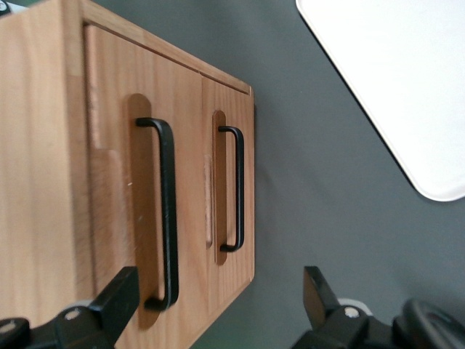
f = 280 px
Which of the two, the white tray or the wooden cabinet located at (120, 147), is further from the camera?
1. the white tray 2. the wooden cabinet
1
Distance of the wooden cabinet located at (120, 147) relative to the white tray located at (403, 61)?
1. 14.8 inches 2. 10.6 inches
1
